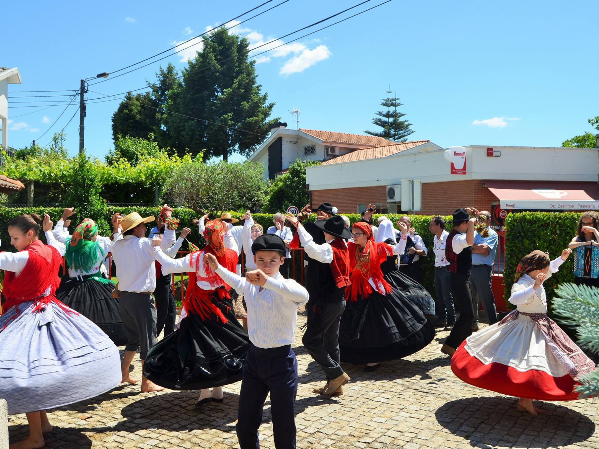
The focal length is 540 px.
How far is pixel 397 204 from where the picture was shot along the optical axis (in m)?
24.6

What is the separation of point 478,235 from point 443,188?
590 inches

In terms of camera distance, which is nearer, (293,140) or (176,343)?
(176,343)

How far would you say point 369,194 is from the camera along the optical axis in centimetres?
2710

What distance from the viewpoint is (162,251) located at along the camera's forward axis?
5.53 metres

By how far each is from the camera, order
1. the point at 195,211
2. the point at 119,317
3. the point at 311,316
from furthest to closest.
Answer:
the point at 195,211, the point at 119,317, the point at 311,316

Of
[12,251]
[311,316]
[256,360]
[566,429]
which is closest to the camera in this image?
[256,360]

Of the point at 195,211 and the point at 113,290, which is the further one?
the point at 195,211

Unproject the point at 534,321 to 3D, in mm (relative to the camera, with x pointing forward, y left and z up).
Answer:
(5092, -2216, -912)

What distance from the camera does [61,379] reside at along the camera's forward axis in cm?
408

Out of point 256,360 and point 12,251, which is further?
point 12,251

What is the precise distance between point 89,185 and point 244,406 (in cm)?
1537

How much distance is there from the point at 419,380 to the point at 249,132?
43.0m

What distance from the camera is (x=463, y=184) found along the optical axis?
73.9 ft

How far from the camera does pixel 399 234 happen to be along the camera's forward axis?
10113mm

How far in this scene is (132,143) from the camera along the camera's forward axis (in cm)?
3699

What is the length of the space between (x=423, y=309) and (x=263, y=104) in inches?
1733

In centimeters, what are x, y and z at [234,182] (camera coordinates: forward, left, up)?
(2506, 301, 193)

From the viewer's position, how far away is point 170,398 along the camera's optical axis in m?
5.75

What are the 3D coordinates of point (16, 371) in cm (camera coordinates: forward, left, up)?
(398, 210, -109)

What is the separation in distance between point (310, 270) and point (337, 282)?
360 mm

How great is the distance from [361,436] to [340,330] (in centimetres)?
202

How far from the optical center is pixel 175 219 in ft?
20.3
